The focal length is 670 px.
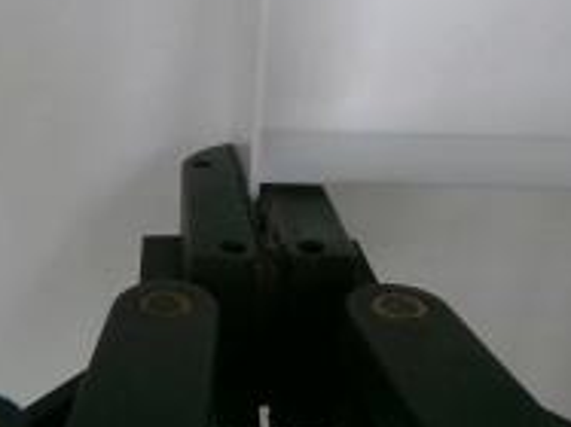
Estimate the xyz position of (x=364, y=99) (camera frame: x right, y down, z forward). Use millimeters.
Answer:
(18, -26, 155)

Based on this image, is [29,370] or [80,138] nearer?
[80,138]

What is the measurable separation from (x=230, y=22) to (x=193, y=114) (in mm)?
23

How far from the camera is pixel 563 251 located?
0.17m

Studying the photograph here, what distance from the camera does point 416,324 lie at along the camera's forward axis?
0.242 ft

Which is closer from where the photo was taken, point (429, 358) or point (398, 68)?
point (429, 358)

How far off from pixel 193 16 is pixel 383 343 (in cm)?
9.3

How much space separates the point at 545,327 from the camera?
0.18 metres

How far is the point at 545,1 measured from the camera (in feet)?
0.49

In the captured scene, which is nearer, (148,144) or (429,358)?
(429,358)

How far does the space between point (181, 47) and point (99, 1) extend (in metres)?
0.02

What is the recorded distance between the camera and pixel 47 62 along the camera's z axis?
0.14 m

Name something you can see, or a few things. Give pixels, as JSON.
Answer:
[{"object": "thin white divider", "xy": [517, 160]}]

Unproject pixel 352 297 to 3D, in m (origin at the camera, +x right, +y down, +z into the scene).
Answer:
(0.007, 0.009, 0.078)

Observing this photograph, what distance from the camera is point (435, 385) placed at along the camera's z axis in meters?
0.07

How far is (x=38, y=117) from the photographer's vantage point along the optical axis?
0.15 m

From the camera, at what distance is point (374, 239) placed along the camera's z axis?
169mm
